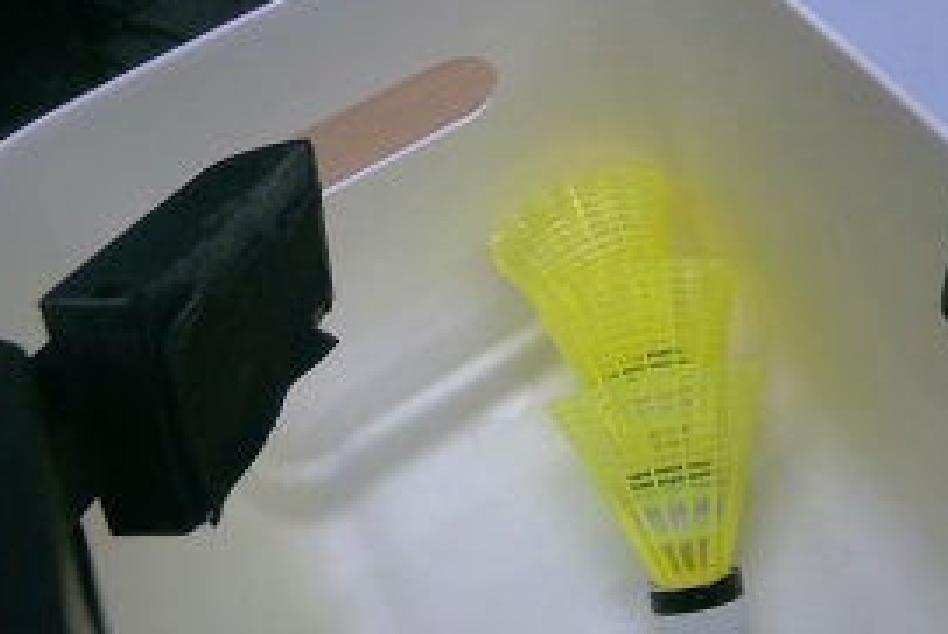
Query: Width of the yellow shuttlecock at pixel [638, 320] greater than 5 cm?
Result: No.
